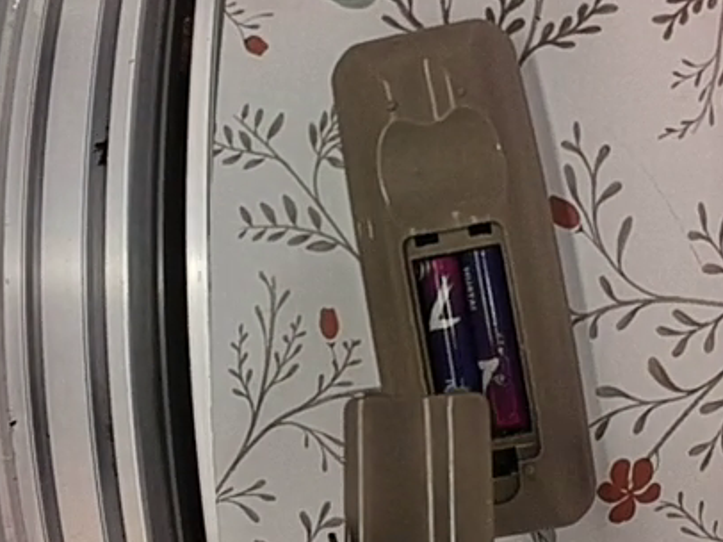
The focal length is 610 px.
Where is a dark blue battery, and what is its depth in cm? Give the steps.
Location: (485, 268)
Edge pixels: (479, 248), (511, 434)
Size in pixels = sqrt((511 - 479)**2 + (434 - 248)**2) = 189 px
Real size ~ 4.4 cm
Distance = focal length * real size / size in pixels = 610 * 4.4 / 189 = 14.2 cm
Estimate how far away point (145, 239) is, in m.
0.18
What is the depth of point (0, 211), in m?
0.18
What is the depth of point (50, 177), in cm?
18.4
